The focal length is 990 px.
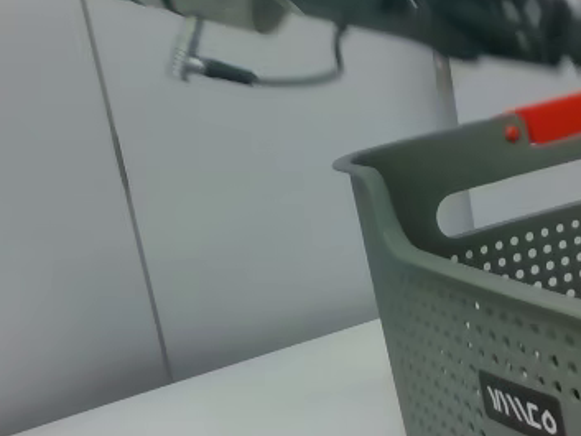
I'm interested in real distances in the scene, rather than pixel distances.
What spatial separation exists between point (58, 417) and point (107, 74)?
29.9 centimetres

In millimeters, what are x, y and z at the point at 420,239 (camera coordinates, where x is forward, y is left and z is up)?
(580, -74, -12)

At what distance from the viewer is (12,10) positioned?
78.9 cm

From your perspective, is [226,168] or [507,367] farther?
[226,168]

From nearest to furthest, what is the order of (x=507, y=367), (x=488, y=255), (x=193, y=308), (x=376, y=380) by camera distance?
1. (x=507, y=367)
2. (x=488, y=255)
3. (x=376, y=380)
4. (x=193, y=308)

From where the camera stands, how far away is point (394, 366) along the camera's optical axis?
1.768 ft

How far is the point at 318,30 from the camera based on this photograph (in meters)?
0.87

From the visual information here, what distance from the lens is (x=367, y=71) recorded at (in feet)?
2.93

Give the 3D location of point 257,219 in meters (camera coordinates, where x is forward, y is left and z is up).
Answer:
(0.888, 0.029, -0.001)

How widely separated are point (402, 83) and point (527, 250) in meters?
0.33

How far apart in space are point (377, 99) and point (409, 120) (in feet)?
0.12

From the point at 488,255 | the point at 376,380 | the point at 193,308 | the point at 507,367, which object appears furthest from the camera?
the point at 193,308

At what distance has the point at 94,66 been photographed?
2.685ft

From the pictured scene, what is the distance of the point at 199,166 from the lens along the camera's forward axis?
0.86 meters

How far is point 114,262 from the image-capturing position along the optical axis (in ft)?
2.80

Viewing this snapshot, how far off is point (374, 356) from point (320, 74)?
25.0 centimetres

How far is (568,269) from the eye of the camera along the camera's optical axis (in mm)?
617

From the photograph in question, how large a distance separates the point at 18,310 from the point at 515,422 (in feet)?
1.70

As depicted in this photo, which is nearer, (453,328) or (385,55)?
(453,328)

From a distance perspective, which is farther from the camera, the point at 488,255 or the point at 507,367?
the point at 488,255

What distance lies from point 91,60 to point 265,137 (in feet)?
0.55

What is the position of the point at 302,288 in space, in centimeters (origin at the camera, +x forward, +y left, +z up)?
(91.3, -1.1, -6.5)

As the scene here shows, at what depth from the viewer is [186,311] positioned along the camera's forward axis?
88.3cm
